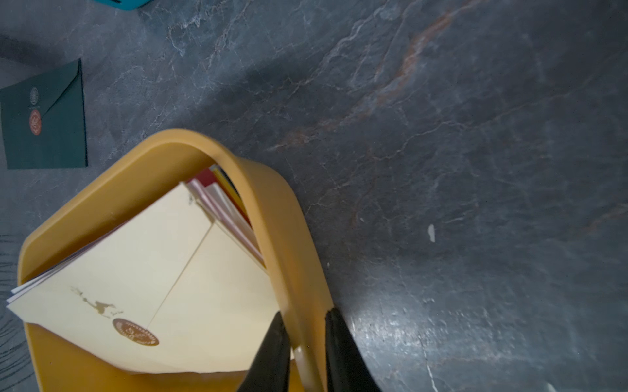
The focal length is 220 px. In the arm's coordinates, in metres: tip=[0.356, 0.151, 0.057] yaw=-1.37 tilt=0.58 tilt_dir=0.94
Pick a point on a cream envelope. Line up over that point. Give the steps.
Cream envelope: at (164, 301)
Spot straight below the gripper: (340, 277)
Gap right in the picture ≈ -0.095 m
Gap up in the picture ≈ -0.012 m
Picture right, in the arm's axes = (cos(yaw), sin(yaw)) = (cos(-1.37), sin(-1.37)) = (0.199, -0.980)
Picture up, in the arm's axes = (-sin(yaw), cos(yaw)) = (0.980, 0.199)
Move = gap right × picture right + gap up × picture up = -0.095 × (0.199, -0.980) + (-0.012) × (0.980, 0.199) = (-0.031, 0.091) m
Target = tip + move = (0.356, 0.151) + (-0.031, 0.091) = (0.325, 0.242) m
Length of the move = √((-0.031)² + 0.091²) = 0.096 m
Lined up before moving (within 0.02 m)? 0.096 ≥ 0.02, so no
